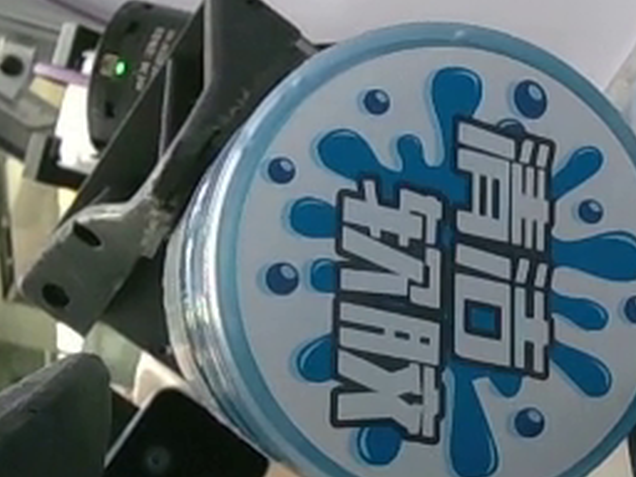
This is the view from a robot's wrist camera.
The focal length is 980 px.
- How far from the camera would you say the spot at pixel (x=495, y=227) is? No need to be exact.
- 124 mm
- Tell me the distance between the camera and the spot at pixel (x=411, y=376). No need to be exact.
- 119 mm
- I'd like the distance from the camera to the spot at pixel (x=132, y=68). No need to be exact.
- 320 mm
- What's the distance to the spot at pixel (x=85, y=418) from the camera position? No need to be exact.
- 137 mm
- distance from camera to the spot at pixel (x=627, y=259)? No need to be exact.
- 128 mm
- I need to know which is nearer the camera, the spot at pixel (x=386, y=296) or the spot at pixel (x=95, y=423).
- the spot at pixel (x=386, y=296)
